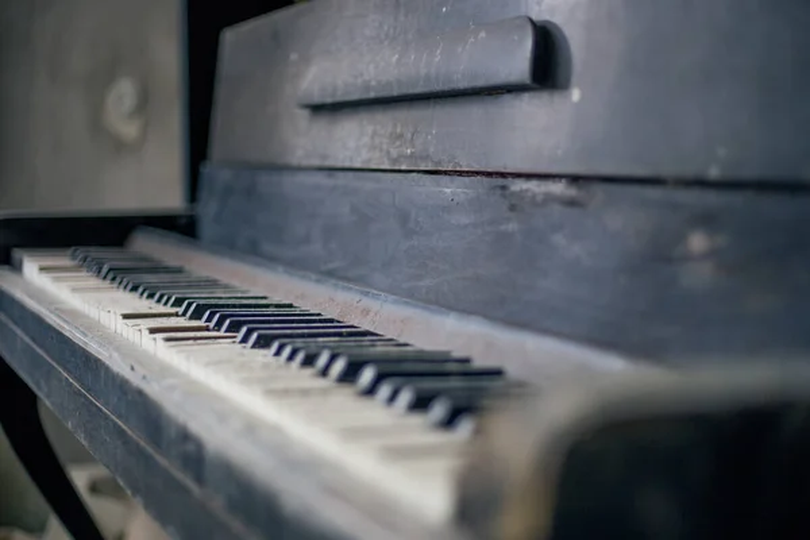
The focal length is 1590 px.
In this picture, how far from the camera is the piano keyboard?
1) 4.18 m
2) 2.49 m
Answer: 2) 2.49 m
